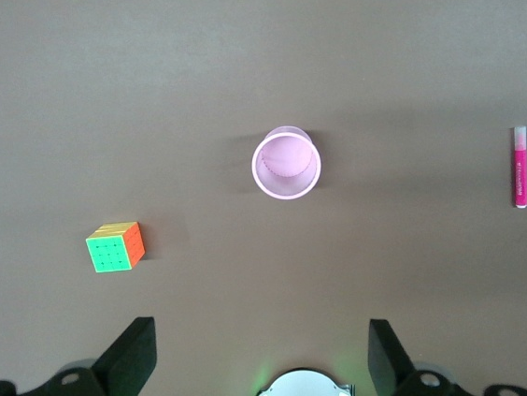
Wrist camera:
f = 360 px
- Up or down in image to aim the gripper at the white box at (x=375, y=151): not found
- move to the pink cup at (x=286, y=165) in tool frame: right: 1.2 cm, then up: 8.9 cm, then forward: 41.4 cm
